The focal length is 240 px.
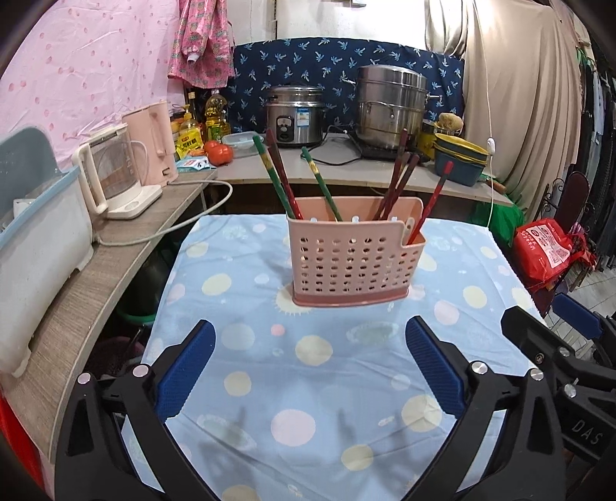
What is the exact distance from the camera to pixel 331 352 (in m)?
0.285

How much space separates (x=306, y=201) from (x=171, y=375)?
0.270 metres

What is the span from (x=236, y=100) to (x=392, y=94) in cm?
78.6

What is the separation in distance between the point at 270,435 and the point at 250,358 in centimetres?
10.6

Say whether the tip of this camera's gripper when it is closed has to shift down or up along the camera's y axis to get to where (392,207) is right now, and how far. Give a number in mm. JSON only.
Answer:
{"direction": "up", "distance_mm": 91}

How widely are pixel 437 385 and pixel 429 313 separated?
290 mm

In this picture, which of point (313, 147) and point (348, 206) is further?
point (313, 147)

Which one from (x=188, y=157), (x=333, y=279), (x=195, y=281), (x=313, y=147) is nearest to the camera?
(x=333, y=279)

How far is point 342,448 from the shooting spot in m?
0.186

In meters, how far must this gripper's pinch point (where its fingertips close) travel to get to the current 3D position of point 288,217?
0.160

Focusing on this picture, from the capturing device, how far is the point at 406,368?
0.847 ft

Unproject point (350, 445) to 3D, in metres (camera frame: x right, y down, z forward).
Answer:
(0.045, 0.210, 0.188)

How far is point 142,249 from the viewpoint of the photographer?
1.154 ft

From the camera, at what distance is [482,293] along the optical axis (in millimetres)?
345

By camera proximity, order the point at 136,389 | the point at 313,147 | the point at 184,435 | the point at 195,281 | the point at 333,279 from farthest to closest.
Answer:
1. the point at 313,147
2. the point at 195,281
3. the point at 333,279
4. the point at 184,435
5. the point at 136,389

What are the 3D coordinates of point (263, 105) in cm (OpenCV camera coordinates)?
(-22.6, -73.6, 102.9)

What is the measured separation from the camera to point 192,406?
214 millimetres

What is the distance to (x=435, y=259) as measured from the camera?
1.391 ft

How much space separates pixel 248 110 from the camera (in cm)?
105.5

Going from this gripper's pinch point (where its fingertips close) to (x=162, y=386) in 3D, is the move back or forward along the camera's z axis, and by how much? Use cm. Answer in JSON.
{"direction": "back", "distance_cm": 7.2}

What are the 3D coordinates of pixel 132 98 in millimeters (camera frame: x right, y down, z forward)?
(-668, -573, 569)

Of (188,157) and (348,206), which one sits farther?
(188,157)

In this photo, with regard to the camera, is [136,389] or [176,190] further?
[176,190]

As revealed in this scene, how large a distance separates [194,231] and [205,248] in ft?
0.245

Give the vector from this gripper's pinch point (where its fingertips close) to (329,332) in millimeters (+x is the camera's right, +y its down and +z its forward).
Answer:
(29, 78, 179)

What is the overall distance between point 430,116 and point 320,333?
3.734 feet

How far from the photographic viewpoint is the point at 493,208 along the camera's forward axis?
2.510 ft
